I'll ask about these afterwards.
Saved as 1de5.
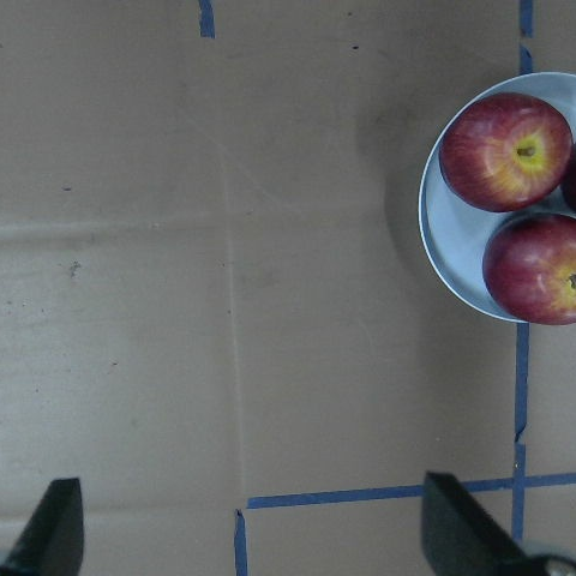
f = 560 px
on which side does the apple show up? Right.
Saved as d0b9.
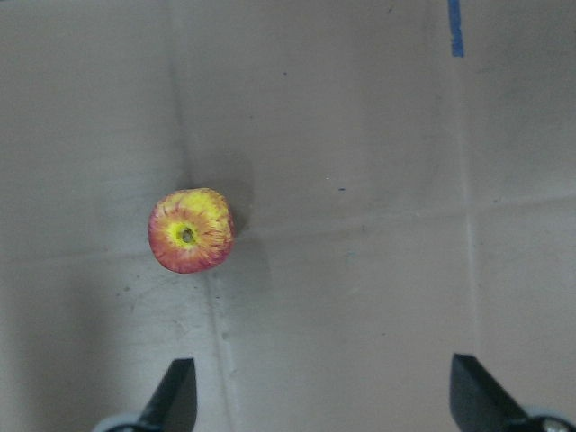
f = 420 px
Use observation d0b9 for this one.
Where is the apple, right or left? Left.
